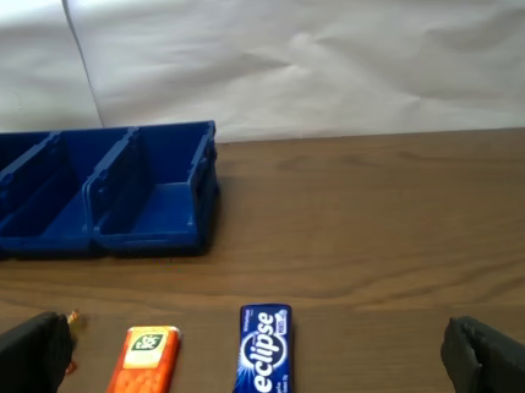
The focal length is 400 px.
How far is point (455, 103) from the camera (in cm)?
57.7
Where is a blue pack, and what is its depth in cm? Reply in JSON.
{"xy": [264, 374], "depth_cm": 24.2}
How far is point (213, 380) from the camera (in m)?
0.275
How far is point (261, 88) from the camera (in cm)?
57.3
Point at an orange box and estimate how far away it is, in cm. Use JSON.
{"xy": [136, 392], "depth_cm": 25.4}
